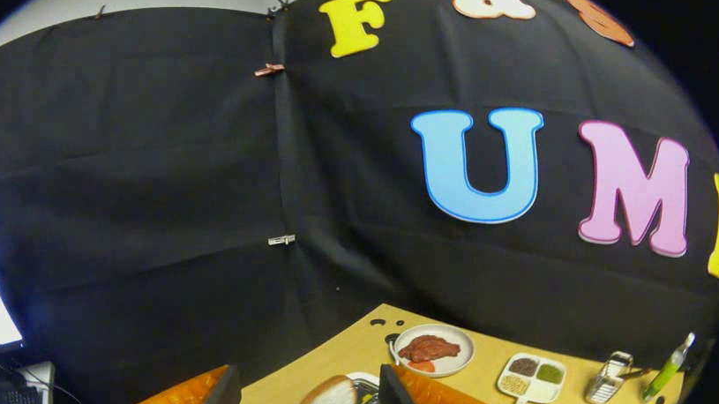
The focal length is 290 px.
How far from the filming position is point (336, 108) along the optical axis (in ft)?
2.975

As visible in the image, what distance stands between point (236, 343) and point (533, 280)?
37.49 inches

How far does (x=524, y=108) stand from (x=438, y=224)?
0.424 meters

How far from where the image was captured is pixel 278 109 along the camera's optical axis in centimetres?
103.3

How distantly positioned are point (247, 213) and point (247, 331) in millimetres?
481

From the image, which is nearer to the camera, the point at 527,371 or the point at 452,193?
the point at 527,371

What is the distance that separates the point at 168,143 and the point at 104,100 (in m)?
0.288

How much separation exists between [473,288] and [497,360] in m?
0.236

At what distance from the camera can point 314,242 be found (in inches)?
39.99

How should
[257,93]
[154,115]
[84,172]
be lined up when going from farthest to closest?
[257,93] > [154,115] > [84,172]

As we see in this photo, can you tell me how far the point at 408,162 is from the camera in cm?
78.8

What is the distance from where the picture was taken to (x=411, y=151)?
776 mm

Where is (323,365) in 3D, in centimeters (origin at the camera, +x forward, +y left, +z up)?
(56.2, 7.3, -42.9)

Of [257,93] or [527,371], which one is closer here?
[527,371]

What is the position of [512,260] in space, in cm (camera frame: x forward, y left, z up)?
(63.9, -38.6, -14.5)

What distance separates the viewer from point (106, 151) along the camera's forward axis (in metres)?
0.569

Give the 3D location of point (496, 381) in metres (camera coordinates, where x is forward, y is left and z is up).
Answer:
(0.457, -0.319, -0.413)

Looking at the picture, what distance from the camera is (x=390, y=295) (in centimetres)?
89.0

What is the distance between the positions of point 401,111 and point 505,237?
18.16 inches

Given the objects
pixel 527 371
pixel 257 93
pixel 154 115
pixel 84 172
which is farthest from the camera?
pixel 257 93

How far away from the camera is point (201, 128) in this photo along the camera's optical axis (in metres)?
0.813

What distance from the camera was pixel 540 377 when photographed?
0.418 meters

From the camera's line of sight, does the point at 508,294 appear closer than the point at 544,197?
No
